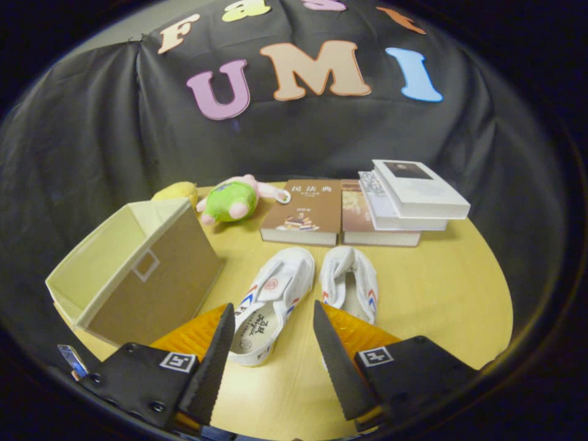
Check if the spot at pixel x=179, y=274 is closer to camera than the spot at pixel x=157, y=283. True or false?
false
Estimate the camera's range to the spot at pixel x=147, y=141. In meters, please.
0.765
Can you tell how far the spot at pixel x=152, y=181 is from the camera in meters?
0.875
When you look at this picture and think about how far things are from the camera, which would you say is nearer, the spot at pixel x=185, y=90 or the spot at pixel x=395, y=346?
spot at pixel x=395, y=346
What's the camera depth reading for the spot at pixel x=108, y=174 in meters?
0.645
